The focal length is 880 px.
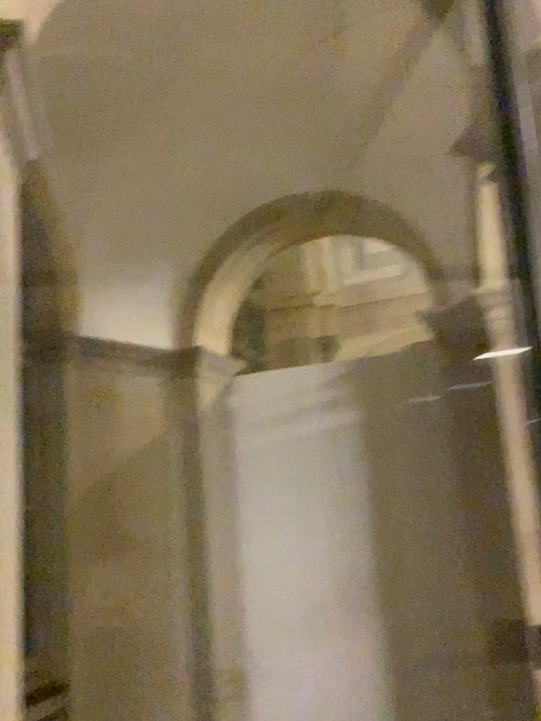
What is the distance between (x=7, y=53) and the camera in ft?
8.15

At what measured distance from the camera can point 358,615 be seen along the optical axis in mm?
1749

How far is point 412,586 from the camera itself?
175cm

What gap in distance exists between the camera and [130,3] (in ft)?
13.8

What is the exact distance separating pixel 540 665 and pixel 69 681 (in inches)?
35.9

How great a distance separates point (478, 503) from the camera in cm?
180

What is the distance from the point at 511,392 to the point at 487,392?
62mm

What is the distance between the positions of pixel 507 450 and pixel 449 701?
512 mm

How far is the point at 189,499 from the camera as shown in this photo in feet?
5.75

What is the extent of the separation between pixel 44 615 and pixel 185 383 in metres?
0.54

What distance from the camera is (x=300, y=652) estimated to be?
66.8 inches

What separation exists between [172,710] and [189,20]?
3.66 metres

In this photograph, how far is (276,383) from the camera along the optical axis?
1.82 m

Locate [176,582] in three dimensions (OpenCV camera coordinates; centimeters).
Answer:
(-18, 44, 172)

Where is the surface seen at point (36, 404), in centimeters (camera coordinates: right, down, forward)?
(-62, 12, 232)

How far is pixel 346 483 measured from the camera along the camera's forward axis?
71.0 inches

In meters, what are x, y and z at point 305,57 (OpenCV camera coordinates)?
(0.19, -1.64, 4.75)
